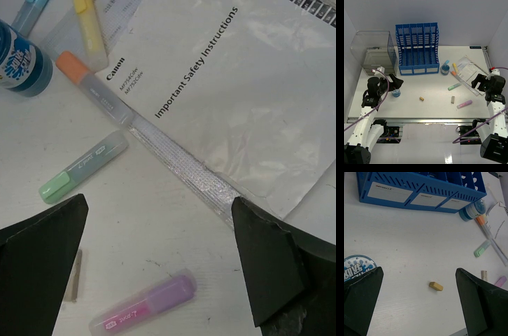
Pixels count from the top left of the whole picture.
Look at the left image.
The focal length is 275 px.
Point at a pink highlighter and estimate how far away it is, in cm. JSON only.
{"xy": [146, 302], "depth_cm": 26.8}
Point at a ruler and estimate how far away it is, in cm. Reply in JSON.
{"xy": [177, 158], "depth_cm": 28.6}
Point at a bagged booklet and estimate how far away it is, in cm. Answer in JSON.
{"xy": [261, 91], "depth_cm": 26.4}
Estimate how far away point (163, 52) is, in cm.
29.2
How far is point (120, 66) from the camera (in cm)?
30.6
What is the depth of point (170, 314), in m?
0.273
